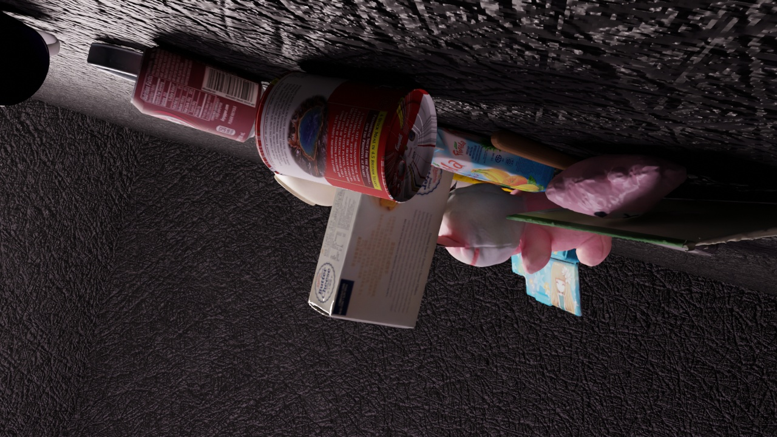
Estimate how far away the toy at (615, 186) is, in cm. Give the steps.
Endpoints: (546, 186), (678, 186)
Actual size ≈ 10.5 cm
Apparent size = 678 − 546 = 132 px
Focal length ≈ 560 px
Distance = focal length × actual size / apparent size = 560 × 10.5 / 132 = 44.5 cm
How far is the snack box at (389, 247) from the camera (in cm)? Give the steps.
Endpoints: (432, 166), (390, 326)
Actual size ≈ 17.2 cm
Apparent size = √((432 − 390)² + (326 − 166)²) = 165 px
Distance = focal length × actual size / apparent size = 560 × 17.2 / 165 = 58.4 cm
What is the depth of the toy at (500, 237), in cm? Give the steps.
Endpoints: (442, 218), (611, 248)
Actual size ≈ 20.3 cm
Apparent size = √((611 − 442)² + (248 − 218)²) = 172 px
Distance = focal length × actual size / apparent size = 560 × 20.3 / 172 = 66.1 cm
